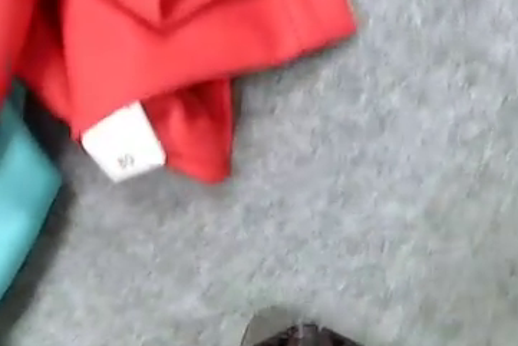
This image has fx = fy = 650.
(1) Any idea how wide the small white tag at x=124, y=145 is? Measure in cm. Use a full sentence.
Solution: A gripper closing on the small white tag at x=124, y=145 needs an opening of about 1.6 centimeters.
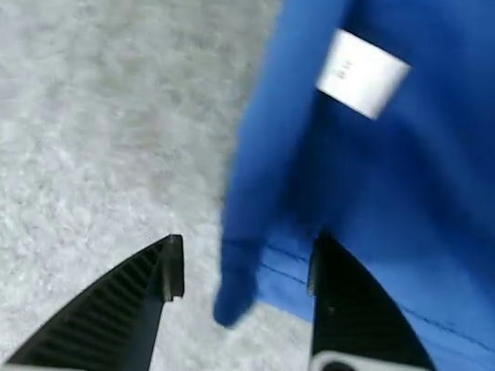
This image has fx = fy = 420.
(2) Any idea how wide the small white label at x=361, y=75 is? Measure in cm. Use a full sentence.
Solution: A gripper closing on the small white label at x=361, y=75 needs an opening of about 1.9 centimeters.
